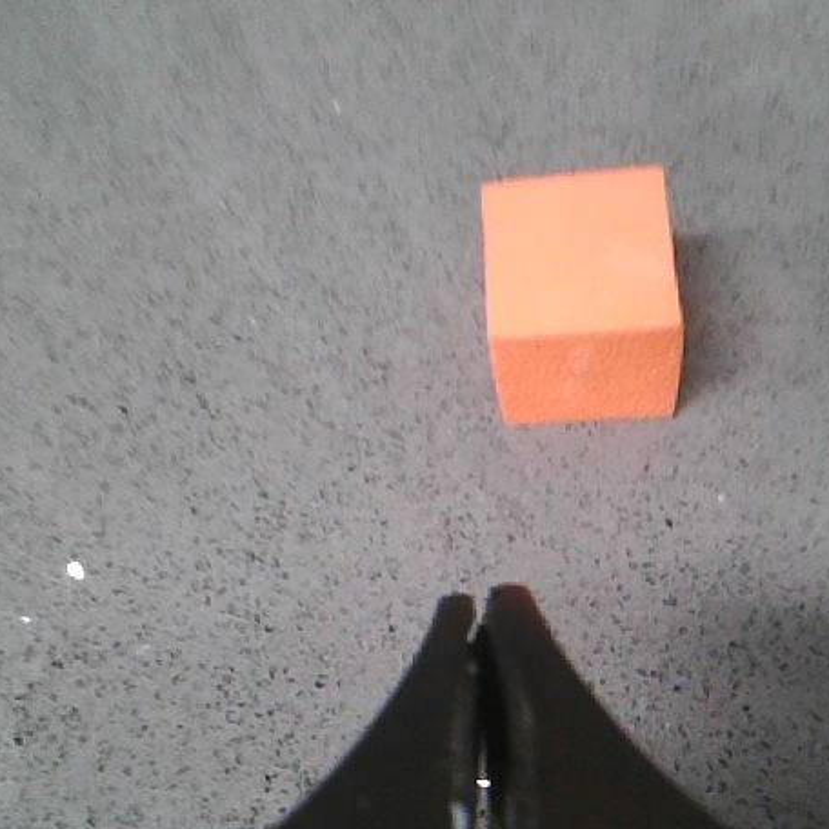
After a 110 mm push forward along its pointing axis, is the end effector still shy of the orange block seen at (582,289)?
yes
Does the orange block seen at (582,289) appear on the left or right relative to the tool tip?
right
